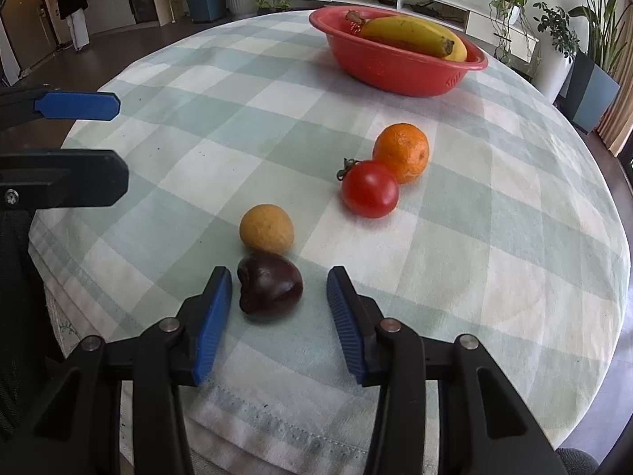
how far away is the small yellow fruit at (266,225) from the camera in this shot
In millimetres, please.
About 126 millimetres.
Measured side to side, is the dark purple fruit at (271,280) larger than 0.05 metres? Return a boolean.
False
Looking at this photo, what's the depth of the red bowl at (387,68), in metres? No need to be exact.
About 0.19 metres.
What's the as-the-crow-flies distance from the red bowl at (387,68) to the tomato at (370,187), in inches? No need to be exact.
About 5 inches.
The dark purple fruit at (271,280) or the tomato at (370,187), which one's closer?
The dark purple fruit.
